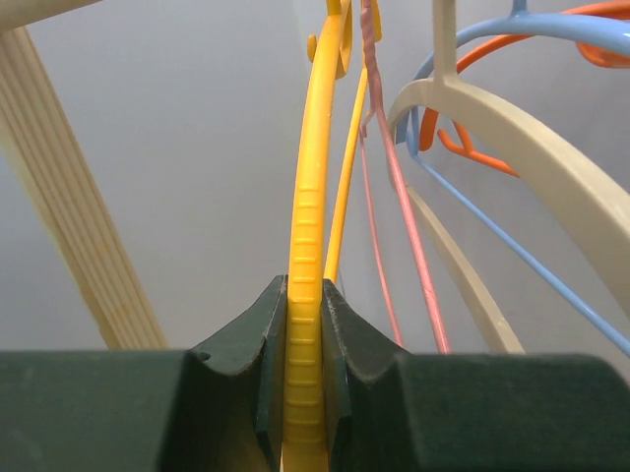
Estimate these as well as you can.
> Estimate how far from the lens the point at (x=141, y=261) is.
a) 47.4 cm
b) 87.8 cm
a
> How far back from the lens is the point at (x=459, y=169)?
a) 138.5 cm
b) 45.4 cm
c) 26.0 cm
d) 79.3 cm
b
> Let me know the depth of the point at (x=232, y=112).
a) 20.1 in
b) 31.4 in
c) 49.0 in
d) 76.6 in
a
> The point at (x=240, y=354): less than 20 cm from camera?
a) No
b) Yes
b
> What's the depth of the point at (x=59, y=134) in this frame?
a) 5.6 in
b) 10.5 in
b
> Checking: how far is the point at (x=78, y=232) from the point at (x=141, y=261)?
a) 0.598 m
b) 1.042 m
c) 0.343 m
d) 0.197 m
d
